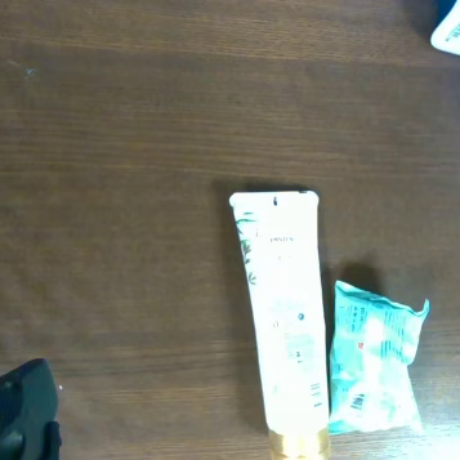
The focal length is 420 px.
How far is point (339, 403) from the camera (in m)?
0.34
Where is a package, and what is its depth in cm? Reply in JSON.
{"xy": [374, 406], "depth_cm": 34.1}
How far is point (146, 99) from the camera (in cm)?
34.8
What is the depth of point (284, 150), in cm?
36.3
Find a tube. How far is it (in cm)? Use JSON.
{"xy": [276, 214], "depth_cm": 34.1}
